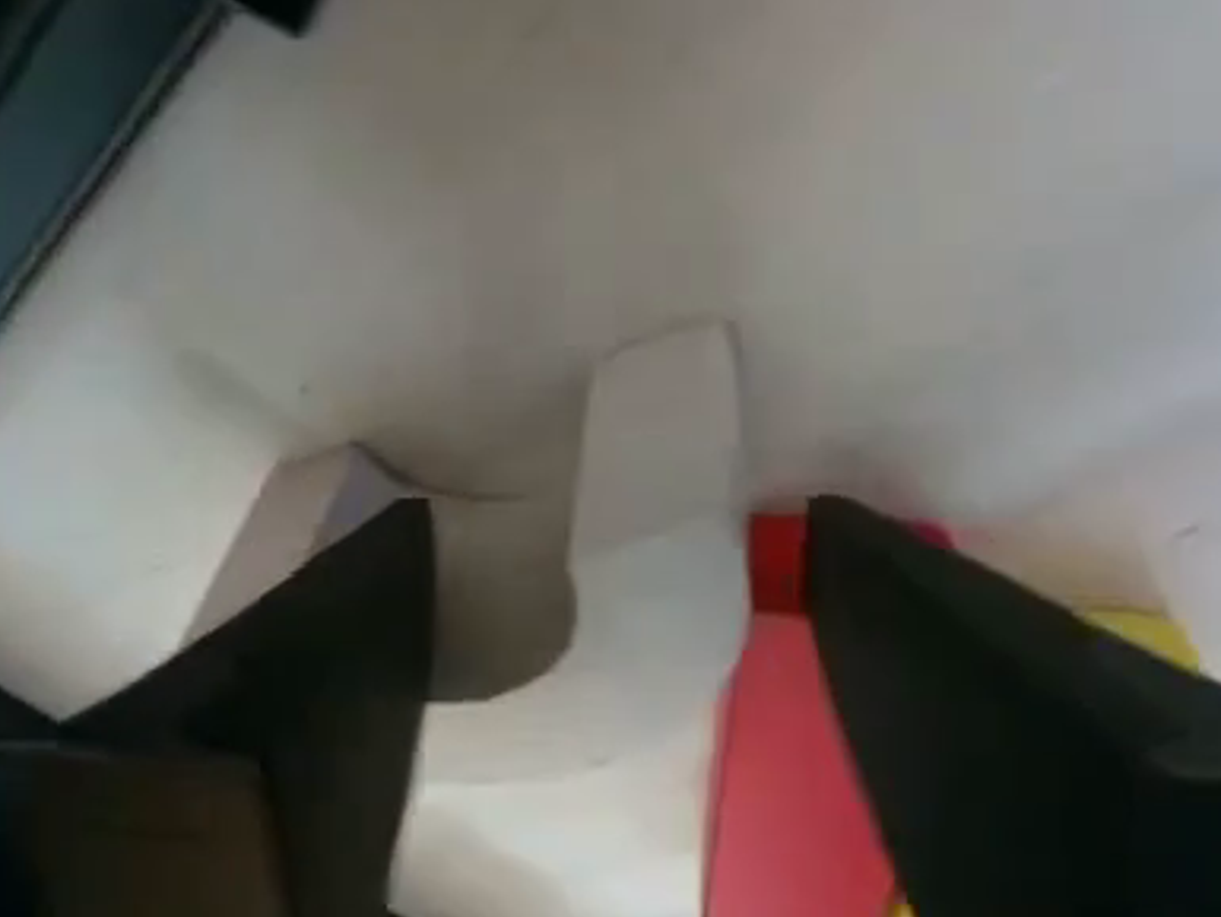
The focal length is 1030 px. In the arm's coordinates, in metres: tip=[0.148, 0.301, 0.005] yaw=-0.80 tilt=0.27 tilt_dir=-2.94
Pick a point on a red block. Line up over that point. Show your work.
Red block: at (788, 737)
Where the gripper would land: (619, 548)
Offset right in the image ≈ 0.022 m
Offset up in the image ≈ -0.029 m
Image right, in the arm's axes = (cos(yaw), sin(yaw)) = (cos(-0.80), sin(-0.80)) = (0.697, -0.717)
Image up, in the arm's axes = (-sin(yaw), cos(yaw)) = (0.717, 0.697)
Move = offset right × image right + offset up × image up = 0.022 × (0.697, -0.717) + (-0.029) × (0.717, 0.697) = (-0.005, -0.036) m
Goal = tip + move = (0.148, 0.301) + (-0.005, -0.036) = (0.143, 0.265) m
Length of the move = √((-0.005)² + (-0.036)²) = 0.036 m
Already lined up (within 0.02 m)? 0.036 ≥ 0.02, so no
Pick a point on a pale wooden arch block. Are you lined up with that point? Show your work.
Pale wooden arch block: at (629, 566)
Where the gripper would land: (619, 548)
Offset right in the image ≈ 0.002 m
Offset up in the image ≈ 0.015 m
Image right, in the arm's axes = (cos(yaw), sin(yaw)) = (cos(-0.80), sin(-0.80)) = (0.697, -0.717)
Image up, in the arm's axes = (-sin(yaw), cos(yaw)) = (0.717, 0.697)
Move = offset right × image right + offset up × image up = 0.002 × (0.697, -0.717) + 0.015 × (0.717, 0.697) = (0.012, 0.009) m
Goal = tip + move = (0.148, 0.301) + (0.012, 0.009) = (0.160, 0.310) m
Length of the move = √(0.012² + 0.009²) = 0.015 m
Lined up (within 0.02 m)? 0.015 < 0.02, so yes
